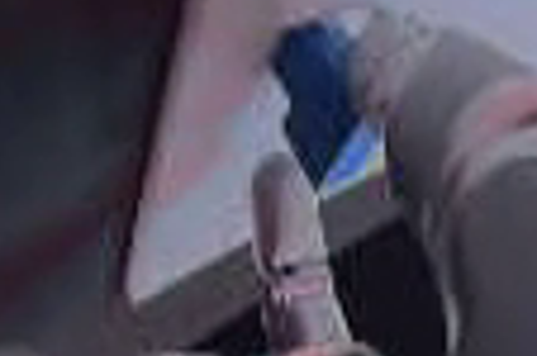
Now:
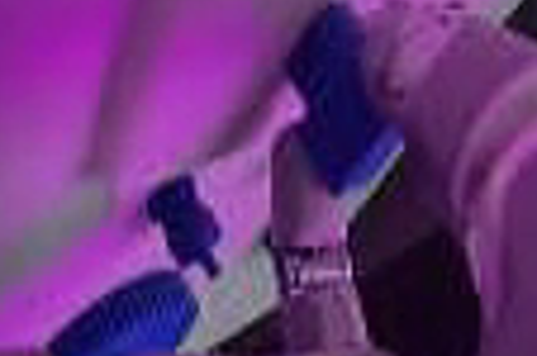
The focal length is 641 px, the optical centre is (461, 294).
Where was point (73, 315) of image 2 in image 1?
out of view
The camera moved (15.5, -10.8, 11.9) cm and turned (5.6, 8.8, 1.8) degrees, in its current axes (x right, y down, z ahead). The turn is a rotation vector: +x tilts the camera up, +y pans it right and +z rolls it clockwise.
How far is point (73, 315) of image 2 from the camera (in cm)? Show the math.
Same point in image 1: out of view, so can't triangulate
Estimated depth: about 15.5 cm
